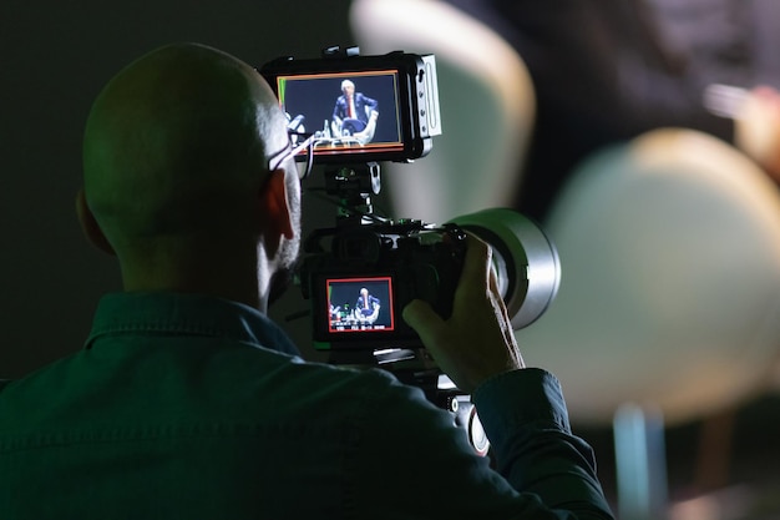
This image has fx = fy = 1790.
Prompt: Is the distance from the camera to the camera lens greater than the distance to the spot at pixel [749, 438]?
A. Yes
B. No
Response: B

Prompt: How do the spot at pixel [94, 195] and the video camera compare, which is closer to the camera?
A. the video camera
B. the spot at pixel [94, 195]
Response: B

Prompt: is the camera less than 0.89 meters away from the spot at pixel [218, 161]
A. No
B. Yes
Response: A

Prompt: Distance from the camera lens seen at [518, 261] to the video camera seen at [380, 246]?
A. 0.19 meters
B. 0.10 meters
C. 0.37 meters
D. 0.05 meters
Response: A

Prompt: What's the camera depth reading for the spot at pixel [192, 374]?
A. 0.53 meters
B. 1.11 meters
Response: B

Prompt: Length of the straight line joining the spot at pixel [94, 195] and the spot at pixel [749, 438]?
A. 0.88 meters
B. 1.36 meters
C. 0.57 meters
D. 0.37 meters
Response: B

